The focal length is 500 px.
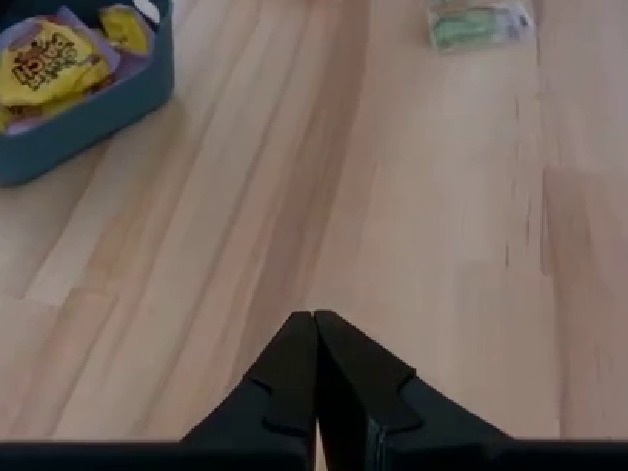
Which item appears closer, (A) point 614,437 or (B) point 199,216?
(A) point 614,437

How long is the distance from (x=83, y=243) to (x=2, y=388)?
3.25 inches

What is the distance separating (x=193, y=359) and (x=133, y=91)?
16.5 cm

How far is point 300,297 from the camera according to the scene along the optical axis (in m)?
0.24

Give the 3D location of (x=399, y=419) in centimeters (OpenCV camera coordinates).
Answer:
(1.0, 2.3, 6.2)

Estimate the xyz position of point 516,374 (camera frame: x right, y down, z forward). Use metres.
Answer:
(0.087, 0.061, 0.225)

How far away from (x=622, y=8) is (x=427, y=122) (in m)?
0.20

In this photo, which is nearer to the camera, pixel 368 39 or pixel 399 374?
pixel 399 374

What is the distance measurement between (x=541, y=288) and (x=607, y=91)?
16.3cm

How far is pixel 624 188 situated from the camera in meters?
0.29

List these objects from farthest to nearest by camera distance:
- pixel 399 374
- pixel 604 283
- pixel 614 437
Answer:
pixel 604 283, pixel 614 437, pixel 399 374

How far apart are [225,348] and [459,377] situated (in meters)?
0.10

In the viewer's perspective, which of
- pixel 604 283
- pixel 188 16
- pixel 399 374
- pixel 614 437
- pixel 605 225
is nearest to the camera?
pixel 399 374

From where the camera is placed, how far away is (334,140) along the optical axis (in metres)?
0.31

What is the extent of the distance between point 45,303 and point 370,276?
0.16 meters

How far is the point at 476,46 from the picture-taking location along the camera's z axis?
1.190ft

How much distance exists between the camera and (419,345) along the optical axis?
9.10 inches

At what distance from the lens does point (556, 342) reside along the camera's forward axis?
9.24 inches

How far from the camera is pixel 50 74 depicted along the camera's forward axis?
271mm

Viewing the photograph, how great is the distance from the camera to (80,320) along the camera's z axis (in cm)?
23.1

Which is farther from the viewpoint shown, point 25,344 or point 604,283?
point 604,283

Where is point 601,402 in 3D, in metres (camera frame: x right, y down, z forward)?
(0.120, 0.070, 0.219)

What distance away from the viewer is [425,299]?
0.805 ft
